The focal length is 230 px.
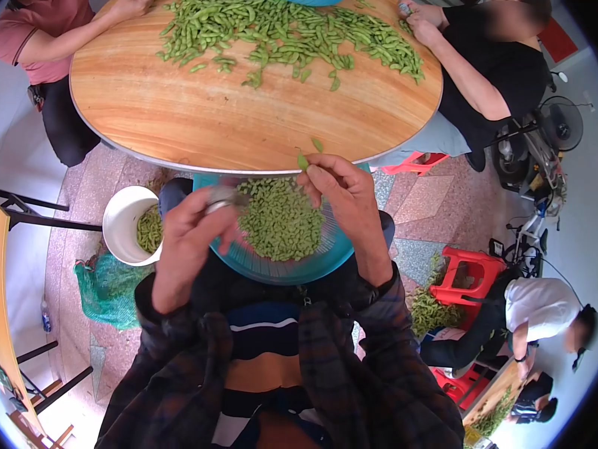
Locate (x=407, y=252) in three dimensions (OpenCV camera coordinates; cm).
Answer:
(65.1, 17.1, 126.3)

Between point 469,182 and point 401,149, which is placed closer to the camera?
point 401,149

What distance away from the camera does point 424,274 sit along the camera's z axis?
1.288 meters

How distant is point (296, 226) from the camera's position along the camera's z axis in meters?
0.594

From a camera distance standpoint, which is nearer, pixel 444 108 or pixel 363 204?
pixel 363 204

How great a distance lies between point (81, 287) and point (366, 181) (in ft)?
4.183

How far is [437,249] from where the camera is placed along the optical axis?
132.8 centimetres

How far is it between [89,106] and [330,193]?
1.666 feet

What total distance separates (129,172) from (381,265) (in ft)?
4.066

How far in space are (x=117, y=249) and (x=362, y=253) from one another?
0.862 meters

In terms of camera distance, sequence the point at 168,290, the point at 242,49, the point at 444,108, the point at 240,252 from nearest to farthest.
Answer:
the point at 168,290 < the point at 242,49 < the point at 240,252 < the point at 444,108

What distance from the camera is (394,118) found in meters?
0.418

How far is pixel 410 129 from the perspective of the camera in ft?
1.396

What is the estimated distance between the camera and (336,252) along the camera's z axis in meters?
0.586

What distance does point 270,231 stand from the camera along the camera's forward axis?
59.1 centimetres

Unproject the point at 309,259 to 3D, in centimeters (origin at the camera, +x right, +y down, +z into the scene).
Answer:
(2.7, 9.1, 59.5)

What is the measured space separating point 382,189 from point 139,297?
125.3 centimetres

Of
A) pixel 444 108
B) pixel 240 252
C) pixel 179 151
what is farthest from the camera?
pixel 444 108

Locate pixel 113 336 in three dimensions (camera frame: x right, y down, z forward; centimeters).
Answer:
(-105.5, 67.5, 87.7)

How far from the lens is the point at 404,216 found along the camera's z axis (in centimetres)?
127.9

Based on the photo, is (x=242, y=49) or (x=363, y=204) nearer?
(x=363, y=204)

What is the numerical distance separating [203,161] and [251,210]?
287mm

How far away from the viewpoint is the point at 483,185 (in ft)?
4.925
